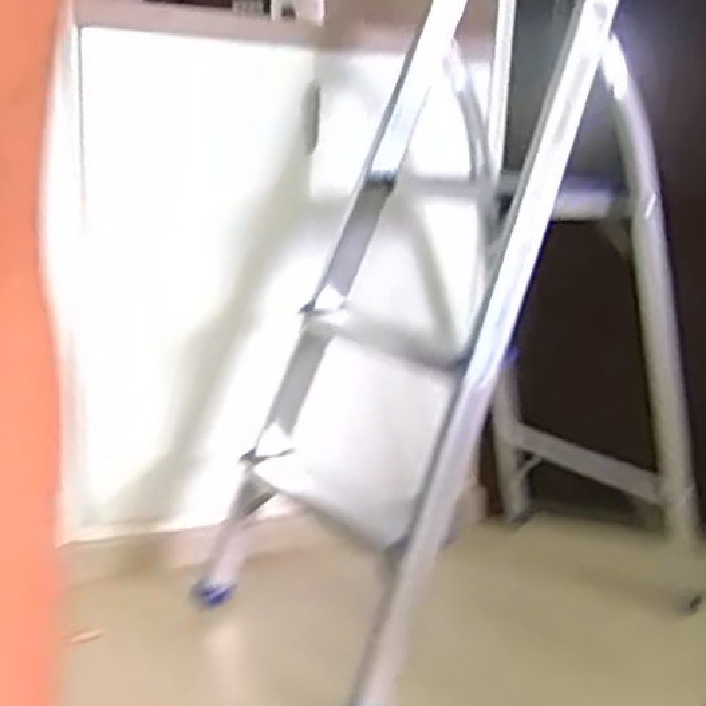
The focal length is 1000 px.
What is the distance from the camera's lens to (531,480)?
175.2cm

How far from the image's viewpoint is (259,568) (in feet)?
5.015

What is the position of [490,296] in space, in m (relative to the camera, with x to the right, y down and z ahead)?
(0.166, -0.066, 1.198)

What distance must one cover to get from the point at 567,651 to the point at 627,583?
0.674ft

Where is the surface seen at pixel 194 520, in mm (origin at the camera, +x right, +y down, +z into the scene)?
(-234, 251, 1490)

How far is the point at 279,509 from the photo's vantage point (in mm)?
1464

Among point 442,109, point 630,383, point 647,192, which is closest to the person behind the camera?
point 647,192

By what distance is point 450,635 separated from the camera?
1.394 meters

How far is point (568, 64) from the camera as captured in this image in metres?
1.216

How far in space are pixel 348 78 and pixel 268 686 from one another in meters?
0.916

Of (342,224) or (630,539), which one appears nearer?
(342,224)

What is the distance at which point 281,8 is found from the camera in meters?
1.619

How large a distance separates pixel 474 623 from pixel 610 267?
1.758 ft

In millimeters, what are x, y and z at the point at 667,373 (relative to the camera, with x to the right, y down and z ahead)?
(437, 29, 1374)

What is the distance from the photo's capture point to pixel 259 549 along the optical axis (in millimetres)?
1541

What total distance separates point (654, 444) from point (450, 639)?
1.324 ft

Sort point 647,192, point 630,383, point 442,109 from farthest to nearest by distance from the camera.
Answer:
point 442,109
point 630,383
point 647,192

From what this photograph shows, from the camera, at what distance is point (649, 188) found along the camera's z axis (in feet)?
4.169

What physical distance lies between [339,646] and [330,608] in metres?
0.059

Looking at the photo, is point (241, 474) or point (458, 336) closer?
point (241, 474)

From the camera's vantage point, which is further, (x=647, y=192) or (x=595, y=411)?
(x=595, y=411)

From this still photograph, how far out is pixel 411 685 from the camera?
4.410ft

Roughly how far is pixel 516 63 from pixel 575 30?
17.20 inches
